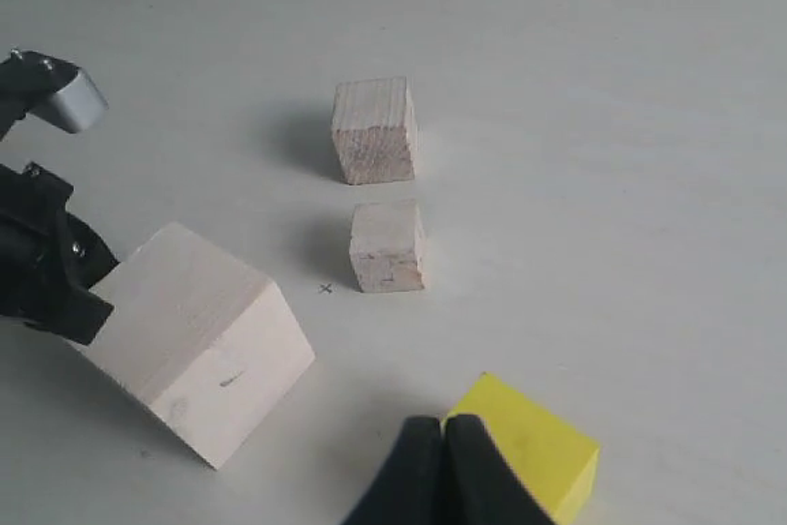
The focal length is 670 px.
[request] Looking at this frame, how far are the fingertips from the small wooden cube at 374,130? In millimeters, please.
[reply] Approximately 337mm.
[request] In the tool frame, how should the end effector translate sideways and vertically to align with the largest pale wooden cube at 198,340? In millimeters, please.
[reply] Shift 108mm to the left and 62mm down.
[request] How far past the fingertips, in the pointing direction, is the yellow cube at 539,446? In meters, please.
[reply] Close to 0.138m.
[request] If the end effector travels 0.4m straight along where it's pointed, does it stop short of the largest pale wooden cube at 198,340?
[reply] No
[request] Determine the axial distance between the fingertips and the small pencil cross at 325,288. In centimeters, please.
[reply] The small pencil cross at 325,288: 29.4cm.
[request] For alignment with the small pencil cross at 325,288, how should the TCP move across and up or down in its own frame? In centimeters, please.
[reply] To center the small pencil cross at 325,288 on the tool axis, the gripper moves 6.6cm to the left and 7.9cm down.
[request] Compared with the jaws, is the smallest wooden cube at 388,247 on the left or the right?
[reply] That's left.
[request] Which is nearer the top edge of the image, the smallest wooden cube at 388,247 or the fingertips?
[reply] The smallest wooden cube at 388,247 is closer to the top edge than the fingertips.
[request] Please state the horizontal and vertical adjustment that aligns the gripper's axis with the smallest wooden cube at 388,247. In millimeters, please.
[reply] The gripper should go 25mm to the left and 44mm down.
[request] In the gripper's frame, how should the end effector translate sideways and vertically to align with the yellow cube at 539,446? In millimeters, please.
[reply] To center the yellow cube at 539,446 on the tool axis, the gripper moves 44mm to the right and 90mm down.
